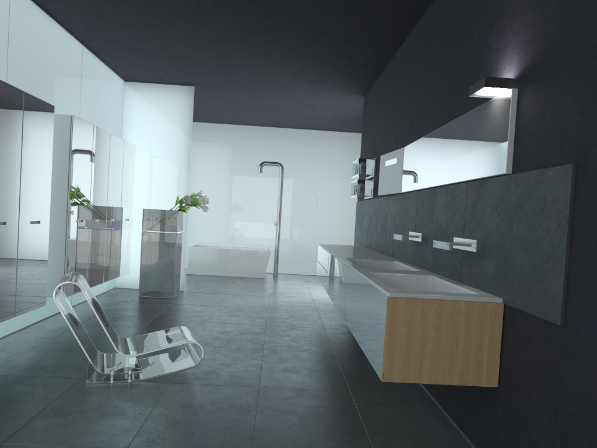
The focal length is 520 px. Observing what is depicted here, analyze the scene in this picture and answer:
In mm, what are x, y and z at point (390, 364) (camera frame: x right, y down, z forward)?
(573, 803, 3204)

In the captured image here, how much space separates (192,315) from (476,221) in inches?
190

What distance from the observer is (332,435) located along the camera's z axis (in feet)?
11.9

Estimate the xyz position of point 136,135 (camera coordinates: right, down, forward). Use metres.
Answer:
(-2.95, -1.82, 9.42)

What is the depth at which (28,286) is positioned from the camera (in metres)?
5.35

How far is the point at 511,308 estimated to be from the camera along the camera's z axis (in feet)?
10.3

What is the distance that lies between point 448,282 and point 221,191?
9967mm

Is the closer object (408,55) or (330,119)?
(408,55)

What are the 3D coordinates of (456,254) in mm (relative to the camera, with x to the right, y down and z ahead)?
(1253, 148, 4091)

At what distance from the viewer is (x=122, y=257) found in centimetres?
856

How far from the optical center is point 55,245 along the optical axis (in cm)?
628

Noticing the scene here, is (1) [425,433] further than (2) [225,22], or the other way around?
(2) [225,22]

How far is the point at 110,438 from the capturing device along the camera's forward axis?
133 inches

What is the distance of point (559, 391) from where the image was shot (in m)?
2.57

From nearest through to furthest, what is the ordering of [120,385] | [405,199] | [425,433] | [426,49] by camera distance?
[425,433] < [120,385] < [426,49] < [405,199]

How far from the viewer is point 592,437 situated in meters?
2.29

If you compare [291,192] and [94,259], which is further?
[291,192]

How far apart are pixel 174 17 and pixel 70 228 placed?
2.84m

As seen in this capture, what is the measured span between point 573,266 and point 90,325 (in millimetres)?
5676

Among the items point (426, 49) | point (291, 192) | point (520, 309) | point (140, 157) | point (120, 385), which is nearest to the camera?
point (520, 309)

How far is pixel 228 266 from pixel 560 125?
397 inches

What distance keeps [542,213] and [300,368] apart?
3.07 metres

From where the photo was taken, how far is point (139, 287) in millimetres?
8746
